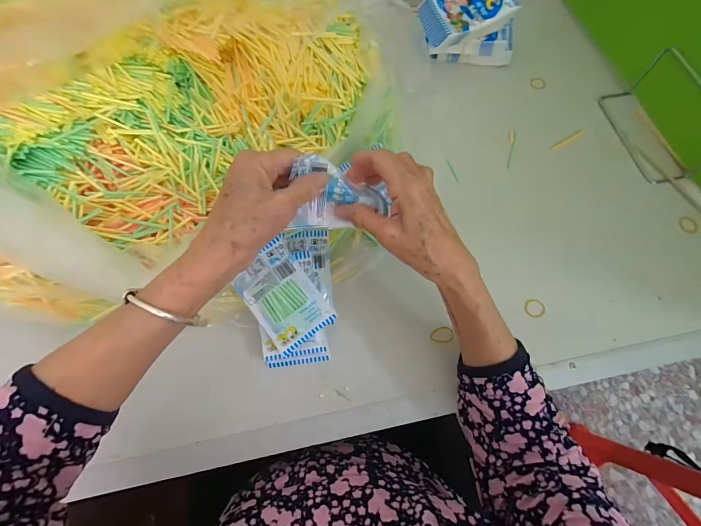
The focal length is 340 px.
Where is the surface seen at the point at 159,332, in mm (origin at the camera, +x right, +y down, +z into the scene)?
(-131, 48, 233)

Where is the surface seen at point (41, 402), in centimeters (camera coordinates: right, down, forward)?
(-18.4, 8.3, 20.2)

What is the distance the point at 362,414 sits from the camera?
0.342m

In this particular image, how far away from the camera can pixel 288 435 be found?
0.337 m

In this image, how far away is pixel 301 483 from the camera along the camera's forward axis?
13.33 inches

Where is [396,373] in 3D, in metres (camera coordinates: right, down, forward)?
(0.049, 0.118, 0.360)

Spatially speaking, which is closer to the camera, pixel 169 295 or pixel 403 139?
pixel 169 295

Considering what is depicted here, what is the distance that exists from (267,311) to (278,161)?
0.150 meters

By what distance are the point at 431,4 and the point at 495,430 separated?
1.684 ft

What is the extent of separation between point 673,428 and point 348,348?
919 millimetres

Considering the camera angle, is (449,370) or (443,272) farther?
(449,370)

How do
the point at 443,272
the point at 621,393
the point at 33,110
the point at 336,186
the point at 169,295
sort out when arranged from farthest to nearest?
the point at 621,393 > the point at 33,110 > the point at 336,186 > the point at 443,272 > the point at 169,295

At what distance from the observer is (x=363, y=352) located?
0.368 metres

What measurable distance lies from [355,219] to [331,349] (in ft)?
0.484

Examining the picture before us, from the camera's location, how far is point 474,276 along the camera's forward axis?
0.919ft

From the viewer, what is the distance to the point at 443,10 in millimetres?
450

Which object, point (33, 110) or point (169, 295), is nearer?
point (169, 295)

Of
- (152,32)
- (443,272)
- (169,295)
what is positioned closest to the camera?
(169,295)

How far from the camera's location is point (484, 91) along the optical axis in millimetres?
484

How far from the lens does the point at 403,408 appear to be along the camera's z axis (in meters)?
0.345

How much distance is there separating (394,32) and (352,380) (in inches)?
18.10

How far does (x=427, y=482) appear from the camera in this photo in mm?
360

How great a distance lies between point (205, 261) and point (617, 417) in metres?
1.002
